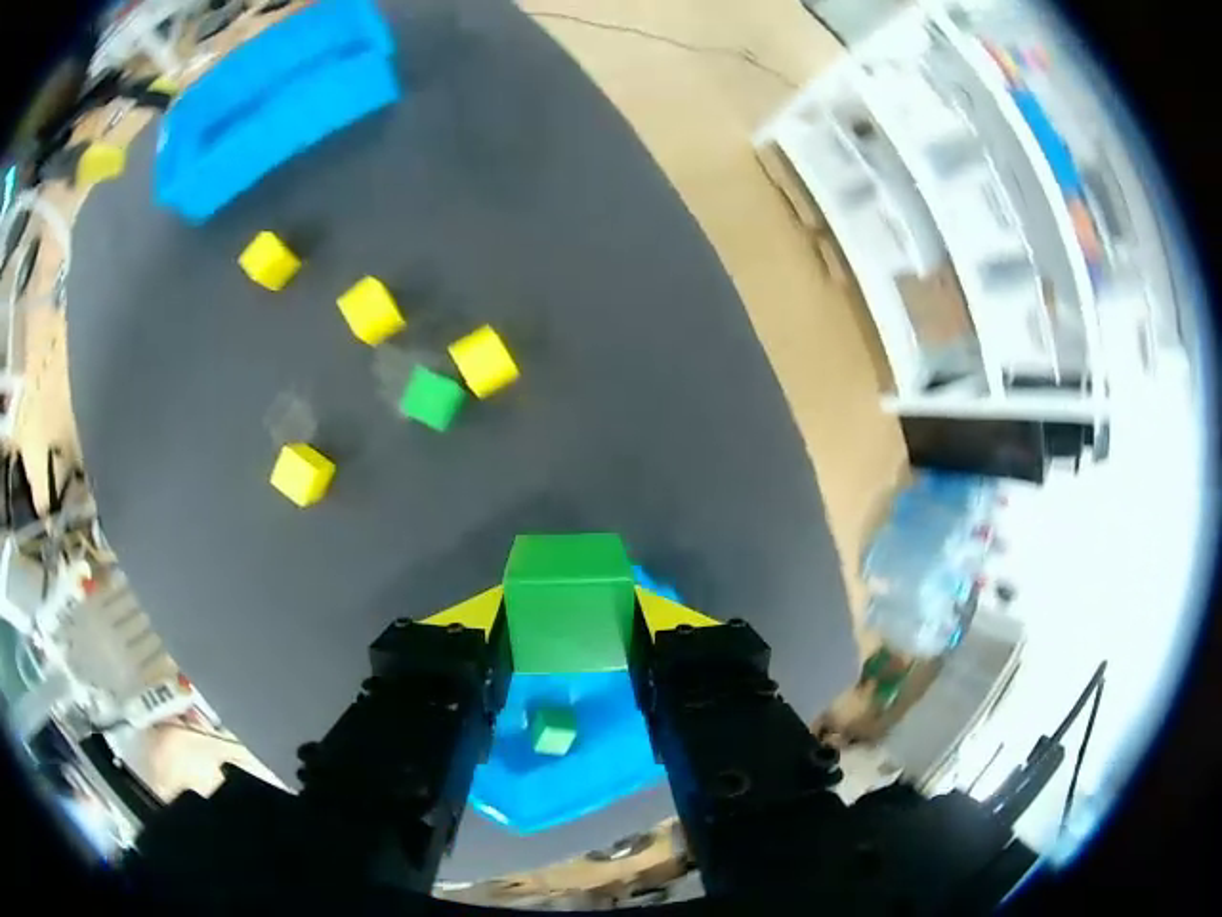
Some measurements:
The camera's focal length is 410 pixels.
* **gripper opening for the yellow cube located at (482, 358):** 0.032 metres.
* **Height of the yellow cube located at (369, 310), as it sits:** 0.029 metres.
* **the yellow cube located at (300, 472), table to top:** 0.029 metres.
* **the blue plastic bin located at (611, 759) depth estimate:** 0.280 metres.
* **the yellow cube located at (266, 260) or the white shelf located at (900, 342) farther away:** The white shelf.
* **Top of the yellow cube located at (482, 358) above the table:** 0.030 metres.
